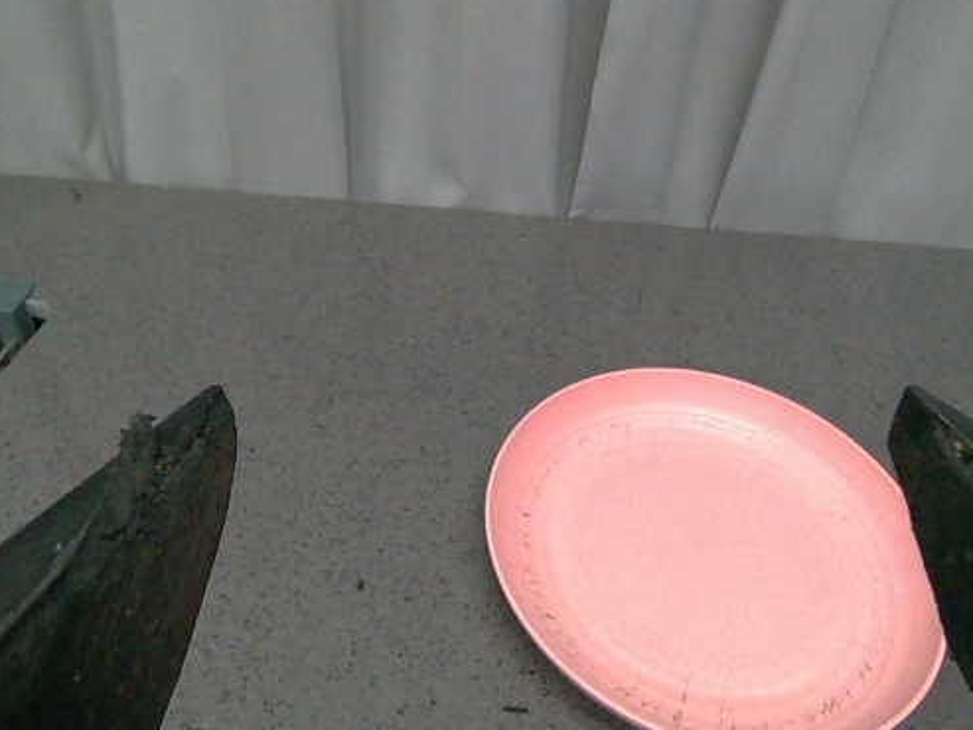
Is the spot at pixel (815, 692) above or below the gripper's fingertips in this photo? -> Below
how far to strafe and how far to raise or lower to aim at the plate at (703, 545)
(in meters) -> Right by 0.107 metres, then down by 0.268 metres
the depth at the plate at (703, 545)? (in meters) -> 0.415 metres
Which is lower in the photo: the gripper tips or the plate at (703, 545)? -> The plate at (703, 545)
